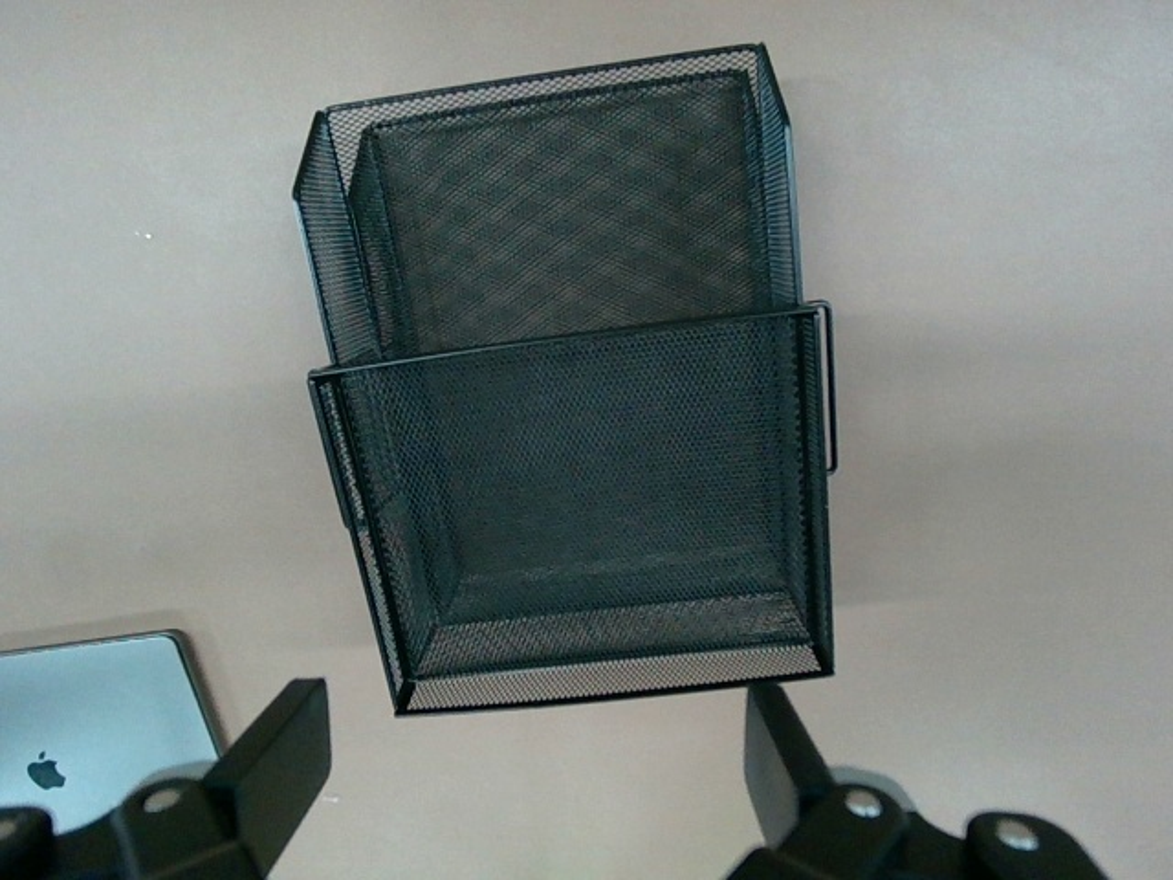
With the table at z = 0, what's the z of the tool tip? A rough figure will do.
I'd estimate 348 millimeters.
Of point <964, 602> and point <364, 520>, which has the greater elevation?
It's point <364, 520>.
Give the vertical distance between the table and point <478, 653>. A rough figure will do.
It's 109 millimeters up.
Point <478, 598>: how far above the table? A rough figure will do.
It's 18 millimeters up.
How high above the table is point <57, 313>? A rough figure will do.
Its height is 0 millimeters.
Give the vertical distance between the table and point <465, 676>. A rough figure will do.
Its height is 129 millimeters.
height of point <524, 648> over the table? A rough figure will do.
Its height is 114 millimeters.
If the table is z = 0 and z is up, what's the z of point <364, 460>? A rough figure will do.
It's 124 millimeters up.
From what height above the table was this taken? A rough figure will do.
The camera is at 488 millimeters.
